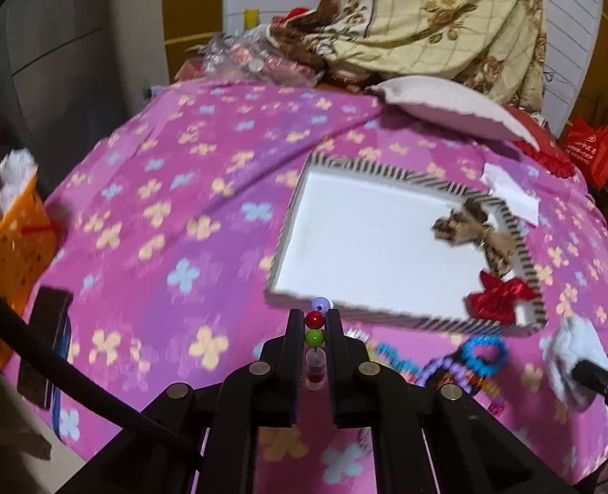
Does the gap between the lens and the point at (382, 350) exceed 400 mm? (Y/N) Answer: N
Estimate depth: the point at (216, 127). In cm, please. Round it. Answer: Depth: 49 cm.
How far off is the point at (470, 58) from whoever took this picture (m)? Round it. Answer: About 0.59 m from the camera.
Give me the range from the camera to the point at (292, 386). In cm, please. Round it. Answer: Maybe 7 cm.
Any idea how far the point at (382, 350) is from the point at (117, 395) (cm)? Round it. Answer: They're about 27 cm apart.
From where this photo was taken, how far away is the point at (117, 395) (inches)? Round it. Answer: Depth: 7 in.
